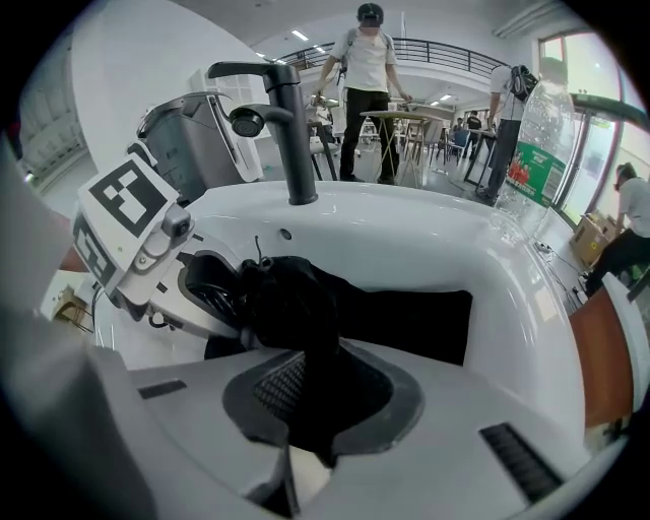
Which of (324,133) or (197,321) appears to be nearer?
(197,321)

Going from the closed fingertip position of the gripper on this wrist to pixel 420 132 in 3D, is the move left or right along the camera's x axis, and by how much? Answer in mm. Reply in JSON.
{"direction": "right", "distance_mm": 1478}

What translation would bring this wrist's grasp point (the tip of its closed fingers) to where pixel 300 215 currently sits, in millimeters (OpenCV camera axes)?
(-30, -115, 91)

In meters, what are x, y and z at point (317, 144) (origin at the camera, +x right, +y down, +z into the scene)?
(-0.076, -0.854, 0.953)

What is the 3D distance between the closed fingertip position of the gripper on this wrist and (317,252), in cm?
11.7

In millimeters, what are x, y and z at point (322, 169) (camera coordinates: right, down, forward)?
(-69, -1178, 1763)

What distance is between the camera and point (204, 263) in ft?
0.464

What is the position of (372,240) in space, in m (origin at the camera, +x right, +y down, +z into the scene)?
(0.050, -0.025, 0.169)

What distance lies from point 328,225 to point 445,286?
156 millimetres

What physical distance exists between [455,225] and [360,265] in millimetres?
131

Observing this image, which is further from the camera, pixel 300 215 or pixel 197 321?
pixel 300 215

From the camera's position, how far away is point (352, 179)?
1.413 meters

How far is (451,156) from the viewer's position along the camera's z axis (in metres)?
2.387

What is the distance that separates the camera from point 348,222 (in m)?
0.179

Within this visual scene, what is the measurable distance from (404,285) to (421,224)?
7.5 cm

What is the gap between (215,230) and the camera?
264 millimetres

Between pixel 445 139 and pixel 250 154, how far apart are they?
11.004ft

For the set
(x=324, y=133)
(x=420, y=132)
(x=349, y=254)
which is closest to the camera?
(x=349, y=254)

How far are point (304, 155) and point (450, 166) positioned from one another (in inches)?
131.31

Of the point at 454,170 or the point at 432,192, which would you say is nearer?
the point at 432,192

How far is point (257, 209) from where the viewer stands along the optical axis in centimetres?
22.8

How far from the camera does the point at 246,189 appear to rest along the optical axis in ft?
0.954

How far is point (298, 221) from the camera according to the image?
0.196 metres

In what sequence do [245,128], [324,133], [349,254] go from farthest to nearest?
1. [324,133]
2. [349,254]
3. [245,128]

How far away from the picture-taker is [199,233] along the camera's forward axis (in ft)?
0.476

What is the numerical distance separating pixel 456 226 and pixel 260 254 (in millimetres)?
289
